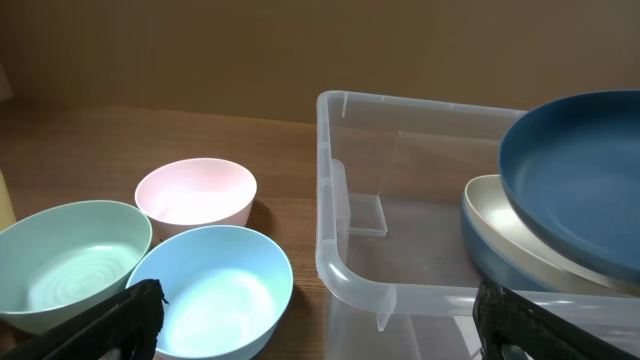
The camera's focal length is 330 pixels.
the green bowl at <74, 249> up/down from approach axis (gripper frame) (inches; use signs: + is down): 5
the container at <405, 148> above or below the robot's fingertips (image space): above
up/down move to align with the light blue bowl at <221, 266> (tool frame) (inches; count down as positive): 5
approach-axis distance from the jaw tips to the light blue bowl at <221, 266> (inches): 6
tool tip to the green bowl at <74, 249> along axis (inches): 7
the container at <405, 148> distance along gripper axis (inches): 12
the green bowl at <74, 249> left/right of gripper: left
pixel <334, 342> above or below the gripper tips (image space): below
